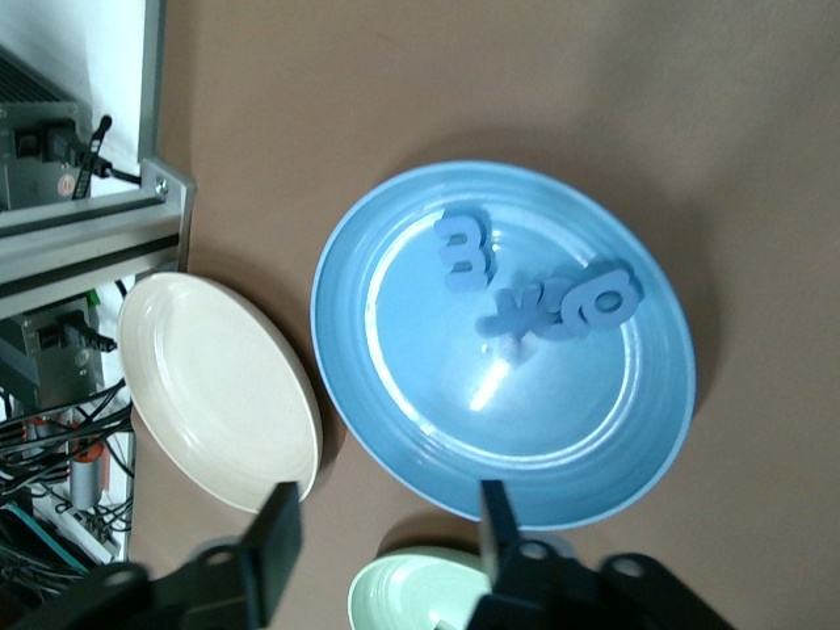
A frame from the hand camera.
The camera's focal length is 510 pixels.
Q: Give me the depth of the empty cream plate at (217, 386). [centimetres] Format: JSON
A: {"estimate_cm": 39.6}
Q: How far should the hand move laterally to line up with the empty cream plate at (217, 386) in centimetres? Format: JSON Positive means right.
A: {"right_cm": -14.8}
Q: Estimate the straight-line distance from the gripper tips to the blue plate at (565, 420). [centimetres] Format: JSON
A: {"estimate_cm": 13.4}
